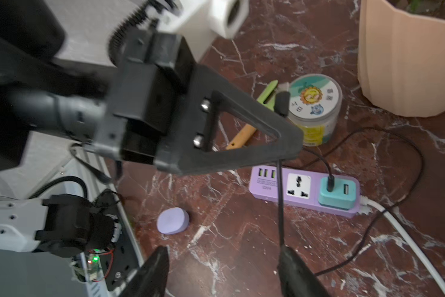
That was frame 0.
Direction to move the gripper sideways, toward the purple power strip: right.
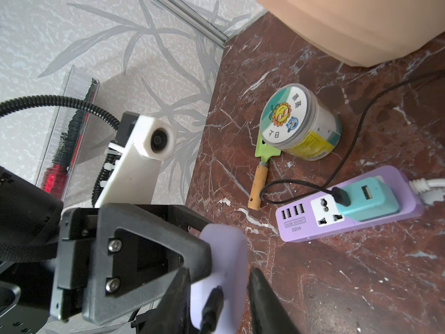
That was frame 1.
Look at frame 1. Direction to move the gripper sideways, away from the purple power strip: left.
